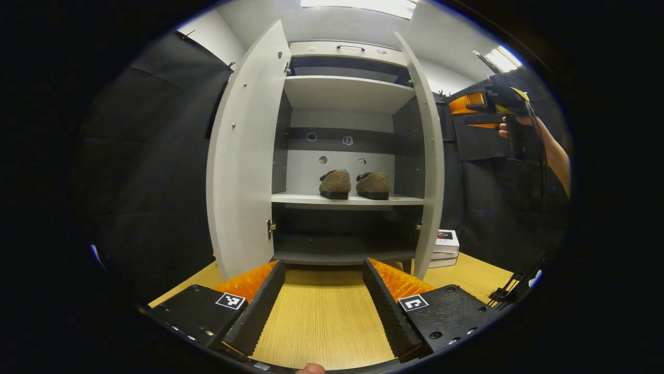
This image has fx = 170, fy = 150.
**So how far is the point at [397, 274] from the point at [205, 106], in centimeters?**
Around 110.2 cm

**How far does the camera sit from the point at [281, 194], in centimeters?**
Around 55.9 cm

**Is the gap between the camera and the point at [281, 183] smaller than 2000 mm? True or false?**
True

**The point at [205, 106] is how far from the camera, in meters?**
Around 0.616 m

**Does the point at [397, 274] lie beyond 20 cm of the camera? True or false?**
False

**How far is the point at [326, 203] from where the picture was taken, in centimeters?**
Around 46.8 cm

